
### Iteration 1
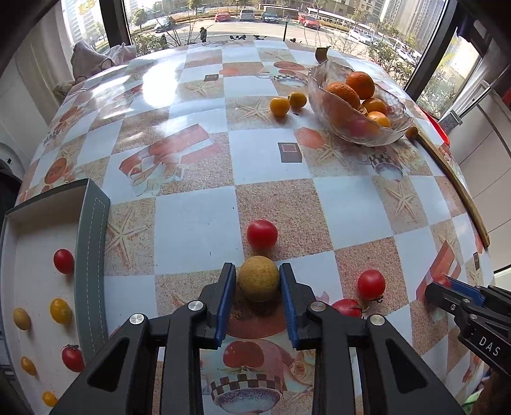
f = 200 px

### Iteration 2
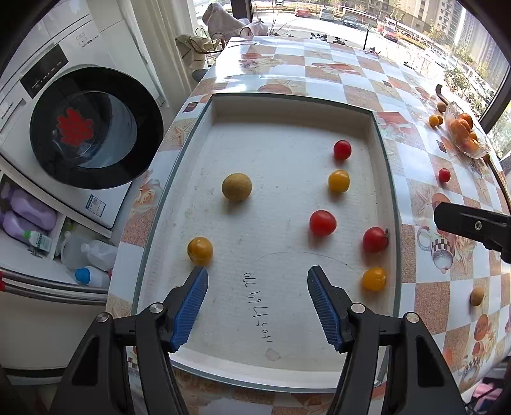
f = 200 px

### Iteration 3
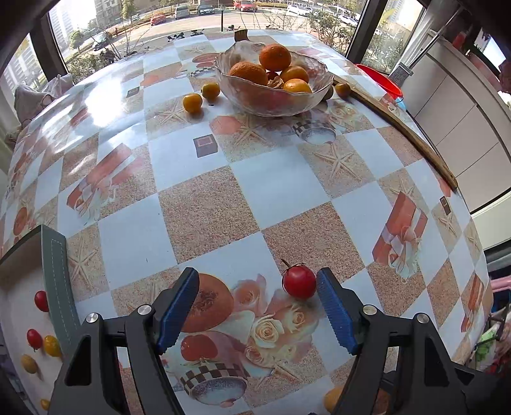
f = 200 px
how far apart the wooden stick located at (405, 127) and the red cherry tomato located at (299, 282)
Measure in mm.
~267 mm.
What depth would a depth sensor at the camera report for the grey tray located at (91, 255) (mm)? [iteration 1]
~105 mm.
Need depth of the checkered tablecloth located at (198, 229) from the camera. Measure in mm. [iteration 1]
~139 mm.
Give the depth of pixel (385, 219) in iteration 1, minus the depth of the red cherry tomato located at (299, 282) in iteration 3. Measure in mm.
31 mm.
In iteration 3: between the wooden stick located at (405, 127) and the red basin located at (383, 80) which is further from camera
The red basin.
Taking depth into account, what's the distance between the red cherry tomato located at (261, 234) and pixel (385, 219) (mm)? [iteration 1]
~118 mm.
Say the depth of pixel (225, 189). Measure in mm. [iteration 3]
~155 mm.
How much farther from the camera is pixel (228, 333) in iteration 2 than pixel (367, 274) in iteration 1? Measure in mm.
26 mm.
